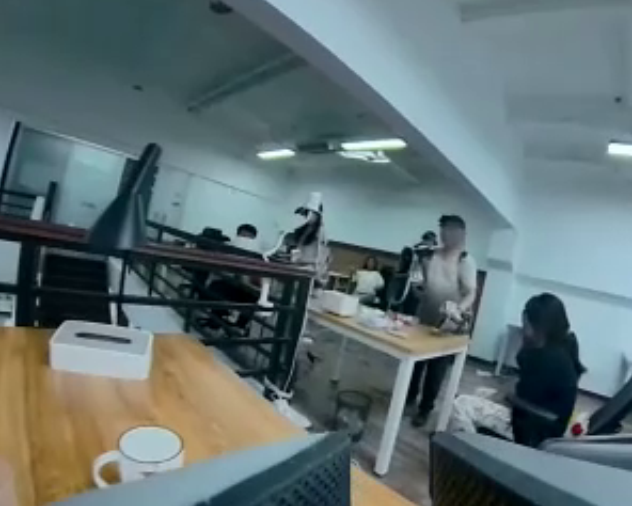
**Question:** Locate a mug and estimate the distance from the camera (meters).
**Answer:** (148, 455), 0.33 meters

